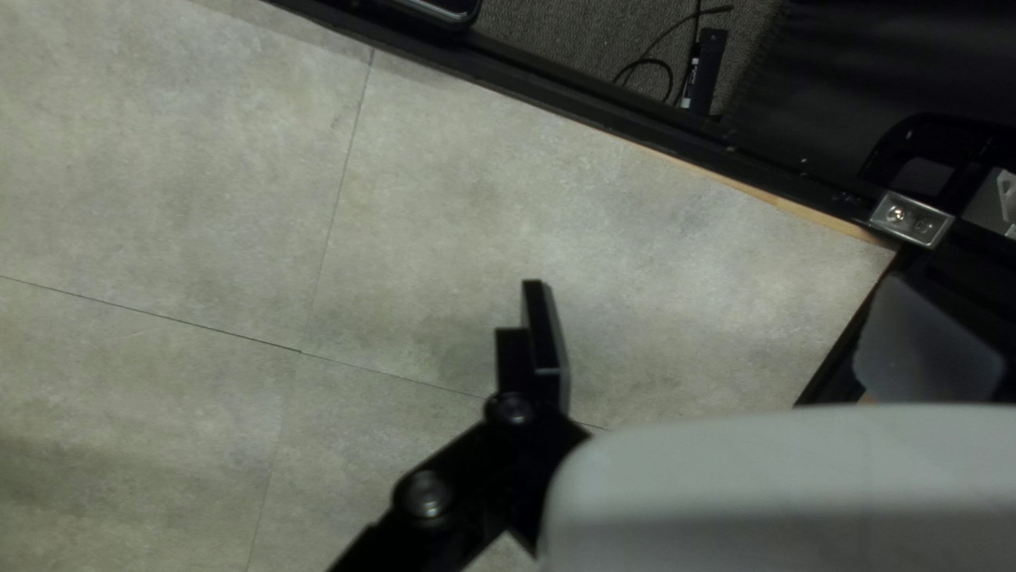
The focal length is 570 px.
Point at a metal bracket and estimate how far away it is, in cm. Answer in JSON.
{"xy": [909, 220], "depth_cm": 30.3}
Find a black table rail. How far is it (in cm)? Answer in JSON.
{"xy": [613, 117], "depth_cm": 27.7}
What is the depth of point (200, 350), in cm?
31.6
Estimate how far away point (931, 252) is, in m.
0.301
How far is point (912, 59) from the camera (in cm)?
71.1
